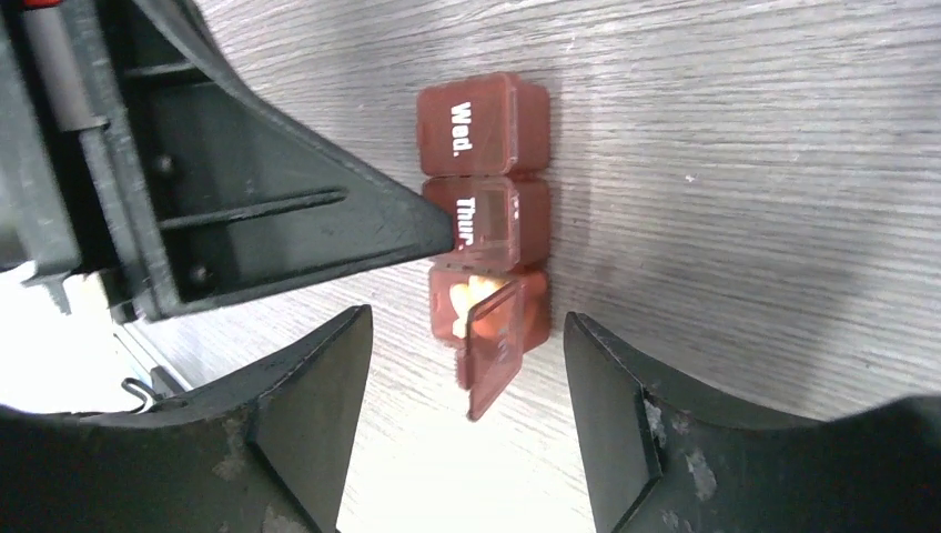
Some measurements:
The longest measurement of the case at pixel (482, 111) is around 42 millimetres.
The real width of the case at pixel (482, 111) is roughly 28 millimetres.
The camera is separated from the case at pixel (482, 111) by 138 millimetres.
